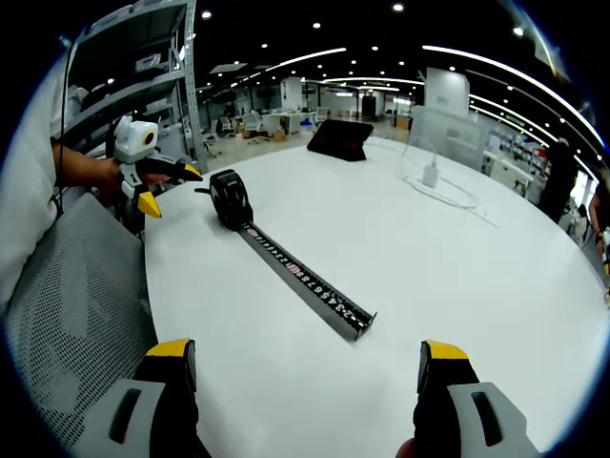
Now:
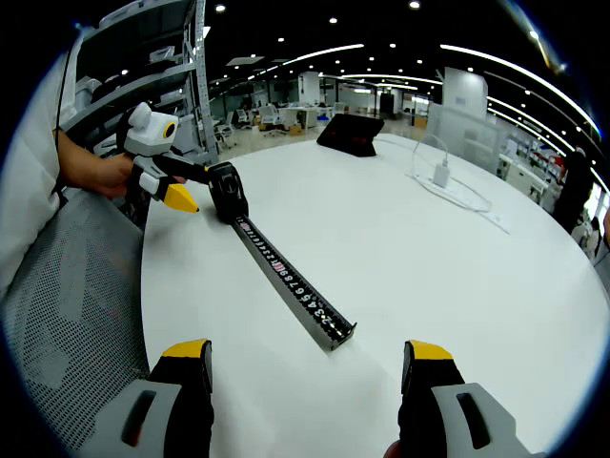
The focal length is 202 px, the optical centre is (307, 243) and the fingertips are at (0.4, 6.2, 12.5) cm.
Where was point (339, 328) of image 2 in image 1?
[360, 319]
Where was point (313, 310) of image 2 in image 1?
[333, 306]
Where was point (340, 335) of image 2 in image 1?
[362, 325]
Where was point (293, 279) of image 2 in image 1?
[309, 279]
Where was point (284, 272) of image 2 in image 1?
[300, 273]
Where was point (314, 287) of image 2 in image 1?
[331, 285]
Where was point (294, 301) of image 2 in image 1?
[313, 299]
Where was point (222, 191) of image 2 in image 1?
[228, 198]
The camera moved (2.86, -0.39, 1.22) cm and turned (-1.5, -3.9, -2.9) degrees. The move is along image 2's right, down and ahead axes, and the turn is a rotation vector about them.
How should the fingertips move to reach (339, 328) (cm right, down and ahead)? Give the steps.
Same point in image 1: (360, 319)
Lens distortion: small
Corrected for the turn = (360, 319) rotated by (1.5, 3.9, 2.9) degrees = (371, 317)
Shift in x = 371 - 339 = 32 px
Pixels from centre = 371 - 307 = 64 px
Depth = (focal length × move right - pixels from centre × move ahead) / shift = (202 × 2.86 - 64 × 1.22) / 32 = (577.72 - 78.08) / 32 = 499.64 / 32 = 15.6 cm
Right of the camera ≈ 2.6 cm
Down from the camera ≈ 7.0 cm
Offset = (right, down, depth) - fingertips = (2.6, 7.0, 15.6) - (0.4, 6.2, 12.5) = (2.2, 0.8, 3.1) cm
If I closed now, would that point be between the fingertips? no
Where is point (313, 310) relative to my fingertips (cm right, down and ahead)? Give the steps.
Same point in image 1: (333, 306)
Lens distortion: small
Corrected for the turn = (333, 306) rotated by (1.5, 3.9, 2.9) degrees = (344, 302)
Shift in x = 344 - 313 = 31 px
Pixels from centre = 344 - 307 = 37 px
Depth = (focal length × move right - pixels from centre × move ahead) / shift = (202 × 2.86 - 37 × 1.22) / 31 = (577.72 - 45.14) / 31 = 532.58 / 31 = 17.2 cm
Right of the camera ≈ 0.5 cm
Down from the camera ≈ 6.0 cm
Offset = (right, down, depth) - fingertips = (0.5, 6.0, 17.2) - (0.4, 6.2, 12.5) = (0.1, -0.2, 4.7) cm
If I closed now, would that point be between the fingertips? no
